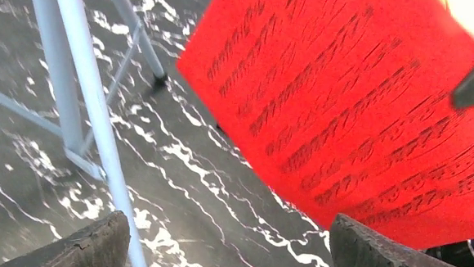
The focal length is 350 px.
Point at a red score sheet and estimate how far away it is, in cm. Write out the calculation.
Pixel: (325, 61)
Edge pixels: (276, 191), (460, 27)
Span in pixels = √((460 - 276)² + (191 - 27)²) = 246 px
True span ≈ 19.1 cm
Depth = focal length × true span / span in pixels = 350 × 19.1 / 246 = 27.2 cm
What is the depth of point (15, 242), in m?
0.351
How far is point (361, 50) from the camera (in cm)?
23.4
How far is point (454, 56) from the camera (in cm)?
21.7
